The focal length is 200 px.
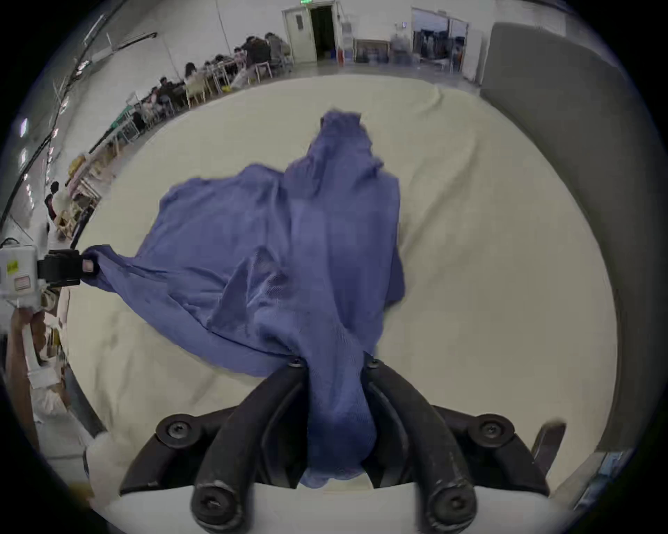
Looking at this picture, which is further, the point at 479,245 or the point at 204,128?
the point at 204,128

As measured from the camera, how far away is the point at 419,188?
23.7 centimetres

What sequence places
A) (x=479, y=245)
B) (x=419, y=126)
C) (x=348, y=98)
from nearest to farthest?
(x=479, y=245) → (x=419, y=126) → (x=348, y=98)

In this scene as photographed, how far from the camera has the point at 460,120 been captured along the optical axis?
0.338 meters

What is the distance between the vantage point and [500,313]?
16.0 centimetres

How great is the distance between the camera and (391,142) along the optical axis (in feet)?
0.948

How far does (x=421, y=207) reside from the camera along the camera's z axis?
0.223 meters

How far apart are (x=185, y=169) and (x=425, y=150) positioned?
503mm

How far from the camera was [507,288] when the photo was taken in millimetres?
169

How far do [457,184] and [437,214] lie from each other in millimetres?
82

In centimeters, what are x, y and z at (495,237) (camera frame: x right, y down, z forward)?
(20.8, -3.8, 19.7)

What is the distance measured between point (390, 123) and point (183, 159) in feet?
1.670

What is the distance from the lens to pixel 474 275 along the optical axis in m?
0.181

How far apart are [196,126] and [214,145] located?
1.110 feet

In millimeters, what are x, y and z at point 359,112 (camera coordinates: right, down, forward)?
(58, -348, 354)

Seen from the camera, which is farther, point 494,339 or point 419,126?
point 419,126

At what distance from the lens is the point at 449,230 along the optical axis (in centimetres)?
20.7

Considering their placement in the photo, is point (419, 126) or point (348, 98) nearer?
point (419, 126)

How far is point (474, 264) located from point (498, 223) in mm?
89

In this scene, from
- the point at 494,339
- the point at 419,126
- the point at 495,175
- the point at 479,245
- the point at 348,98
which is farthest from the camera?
the point at 348,98

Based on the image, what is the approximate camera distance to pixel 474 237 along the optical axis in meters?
0.199

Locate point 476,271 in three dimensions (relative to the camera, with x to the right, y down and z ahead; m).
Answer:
(0.158, 0.005, 0.182)

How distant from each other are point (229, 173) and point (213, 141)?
0.216 metres
